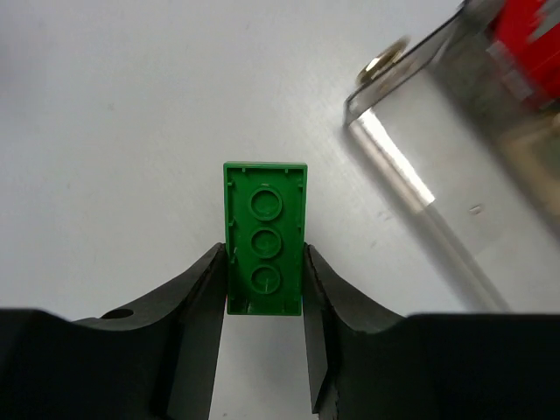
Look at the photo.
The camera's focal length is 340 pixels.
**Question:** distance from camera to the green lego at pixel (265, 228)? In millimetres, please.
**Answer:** 137 mm

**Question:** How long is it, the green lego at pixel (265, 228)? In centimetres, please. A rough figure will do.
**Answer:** 7 cm

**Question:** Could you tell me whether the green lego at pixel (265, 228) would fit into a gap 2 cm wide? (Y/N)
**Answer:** N

